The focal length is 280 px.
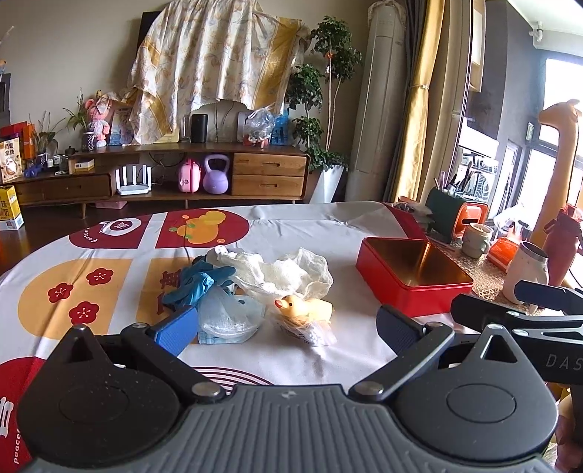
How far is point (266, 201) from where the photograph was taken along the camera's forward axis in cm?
192.8

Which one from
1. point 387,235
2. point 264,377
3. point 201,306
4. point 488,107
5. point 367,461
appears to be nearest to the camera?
point 367,461

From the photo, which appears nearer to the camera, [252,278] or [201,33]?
[252,278]

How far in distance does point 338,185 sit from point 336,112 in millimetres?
592

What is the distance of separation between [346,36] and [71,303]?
1.975 meters

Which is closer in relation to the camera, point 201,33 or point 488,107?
point 201,33

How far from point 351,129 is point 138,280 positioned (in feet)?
6.408

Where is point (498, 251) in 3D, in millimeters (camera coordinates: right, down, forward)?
(608, 40, 647)

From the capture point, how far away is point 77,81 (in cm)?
134.1

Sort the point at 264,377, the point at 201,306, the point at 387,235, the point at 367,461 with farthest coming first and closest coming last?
the point at 387,235 > the point at 201,306 > the point at 264,377 > the point at 367,461

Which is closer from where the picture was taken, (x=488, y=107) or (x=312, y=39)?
(x=312, y=39)

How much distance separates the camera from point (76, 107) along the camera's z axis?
142.1cm

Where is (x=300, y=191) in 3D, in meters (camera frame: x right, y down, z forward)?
(0.060, -0.315, 1.934)

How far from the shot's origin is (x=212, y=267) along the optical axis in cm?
41.4

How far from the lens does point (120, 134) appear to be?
1.627m

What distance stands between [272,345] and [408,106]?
1.836m

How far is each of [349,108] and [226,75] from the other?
93.6 centimetres

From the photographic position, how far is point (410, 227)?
691 millimetres

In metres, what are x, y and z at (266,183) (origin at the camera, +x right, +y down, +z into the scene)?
(-0.168, -0.356, 1.838)

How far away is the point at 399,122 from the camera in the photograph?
5.794 feet

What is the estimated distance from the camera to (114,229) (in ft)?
1.845

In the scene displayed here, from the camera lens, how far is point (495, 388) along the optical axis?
4.7 centimetres

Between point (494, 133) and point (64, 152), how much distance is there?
11.718 feet
